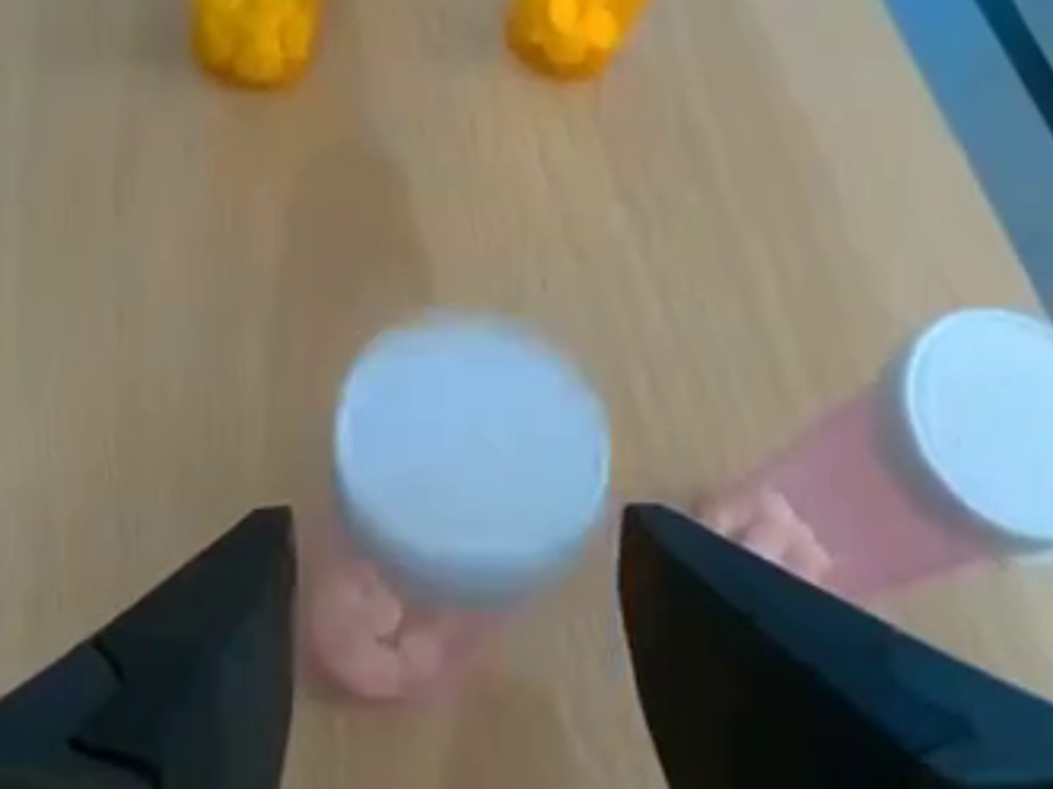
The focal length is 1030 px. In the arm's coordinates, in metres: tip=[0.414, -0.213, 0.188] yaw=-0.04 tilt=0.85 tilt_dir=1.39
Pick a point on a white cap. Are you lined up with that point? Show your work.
White cap: at (472, 437)
Going straight down, the gripper lands at: (477, 545)
Offset right in the image ≈ -0.003 m
Offset up in the image ≈ 0.006 m
Image right, in the arm's axes = (cos(yaw), sin(yaw)) = (cos(-0.04), sin(-0.04)) = (0.999, -0.040)
Image up, in the arm's axes = (-sin(yaw), cos(yaw)) = (0.040, 0.999)
Move = offset right · image right + offset up · image up = -0.003 · (0.999, -0.040) + 0.006 · (0.040, 0.999) = (-0.003, 0.006) m
New position = tip + move = (0.414, -0.213) + (-0.003, 0.006) = (0.411, -0.207) m
Distance to move = √((-0.003)² + 0.006²) = 0.007 m
Lined up (within 0.02 m)? 0.007 < 0.02, so yes
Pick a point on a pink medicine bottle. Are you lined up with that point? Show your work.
Pink medicine bottle: at (968, 469)
Going straight down, the gripper lands at: (477, 545)
Offset right in the image ≈ 0.048 m
Offset up in the image ≈ 0.006 m
Image right, in the arm's axes = (cos(yaw), sin(yaw)) = (cos(-0.04), sin(-0.04)) = (0.999, -0.040)
Image up, in the arm's axes = (-sin(yaw), cos(yaw)) = (0.040, 0.999)
Move = offset right · image right + offset up · image up = 0.048 · (0.999, -0.040) + 0.006 · (0.040, 0.999) = (0.048, 0.004) m
New position = tip + move = (0.414, -0.213) + (0.048, 0.004) = (0.462, -0.209) m
Distance to move = √(0.048² + 0.004²) = 0.048 m
Lined up (within 0.02 m)? 0.048 ≥ 0.02, so no
